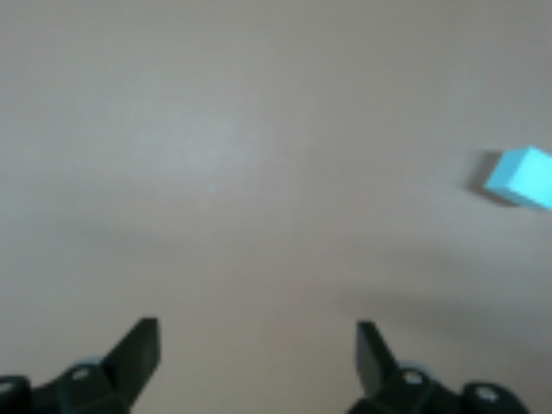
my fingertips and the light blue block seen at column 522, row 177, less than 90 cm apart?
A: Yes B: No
A
